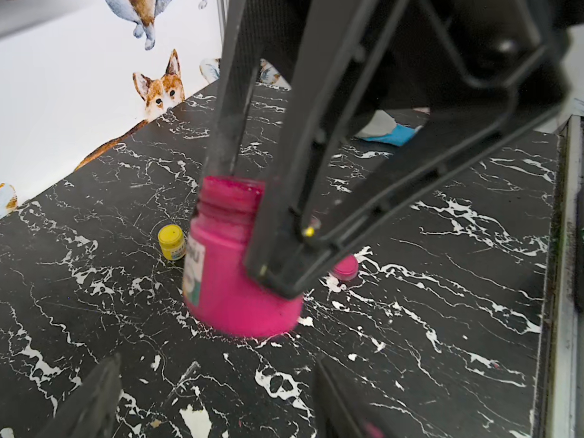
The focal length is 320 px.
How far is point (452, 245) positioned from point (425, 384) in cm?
17.5

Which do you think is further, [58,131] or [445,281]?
[58,131]

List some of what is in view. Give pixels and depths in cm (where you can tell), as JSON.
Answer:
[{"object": "pink paint jar", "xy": [232, 270]}, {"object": "small yellow jar", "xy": [172, 240], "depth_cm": 38.7}]

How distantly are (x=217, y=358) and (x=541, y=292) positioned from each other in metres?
0.349

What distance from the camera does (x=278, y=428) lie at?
0.298 metres

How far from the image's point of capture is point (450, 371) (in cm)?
34.9

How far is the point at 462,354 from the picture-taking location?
360mm

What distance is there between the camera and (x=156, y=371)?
31.8 cm

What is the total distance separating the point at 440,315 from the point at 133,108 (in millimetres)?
676

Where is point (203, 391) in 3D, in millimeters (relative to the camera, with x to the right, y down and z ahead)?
(-88, 156, 310)

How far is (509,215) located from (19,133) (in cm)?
77.1

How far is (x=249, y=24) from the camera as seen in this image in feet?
0.305

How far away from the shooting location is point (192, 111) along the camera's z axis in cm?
71.8

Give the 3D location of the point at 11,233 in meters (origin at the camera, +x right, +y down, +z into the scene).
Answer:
(-0.447, 0.024, 0.429)

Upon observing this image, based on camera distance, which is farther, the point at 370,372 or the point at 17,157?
the point at 17,157

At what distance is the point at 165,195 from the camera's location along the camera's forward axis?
1.642ft

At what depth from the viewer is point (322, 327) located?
366 mm

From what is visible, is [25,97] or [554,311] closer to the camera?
[554,311]
